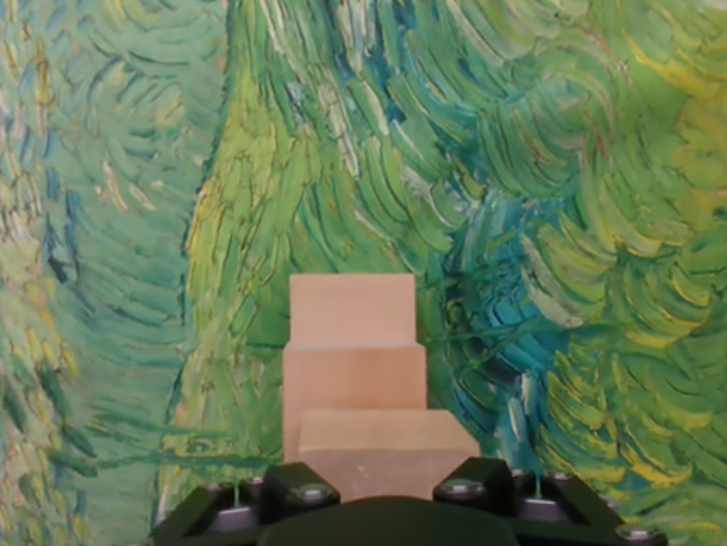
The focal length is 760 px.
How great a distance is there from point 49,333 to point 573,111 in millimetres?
311

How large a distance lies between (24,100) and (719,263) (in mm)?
397

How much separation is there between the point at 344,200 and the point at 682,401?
0.734 ft

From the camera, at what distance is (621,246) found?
43.4 centimetres

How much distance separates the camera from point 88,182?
41.9 centimetres

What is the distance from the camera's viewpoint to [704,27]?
1.435ft

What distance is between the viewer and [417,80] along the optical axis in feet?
1.407

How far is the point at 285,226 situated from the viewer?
0.423m

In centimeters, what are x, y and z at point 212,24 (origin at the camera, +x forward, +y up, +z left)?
(42.4, 13.6, 8.3)

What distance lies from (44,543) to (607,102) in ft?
1.275

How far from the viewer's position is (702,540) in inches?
17.00

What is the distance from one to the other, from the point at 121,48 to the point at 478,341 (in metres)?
0.253

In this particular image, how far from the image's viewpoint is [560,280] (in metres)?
0.432

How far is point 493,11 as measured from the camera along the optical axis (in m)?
0.432

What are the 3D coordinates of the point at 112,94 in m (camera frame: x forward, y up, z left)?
(0.420, 0.097, 0.135)

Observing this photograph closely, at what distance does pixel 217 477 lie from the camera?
1.370 ft

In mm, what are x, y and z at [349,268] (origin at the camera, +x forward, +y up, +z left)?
(425, 2, 7)

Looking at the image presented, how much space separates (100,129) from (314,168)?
11.6 centimetres
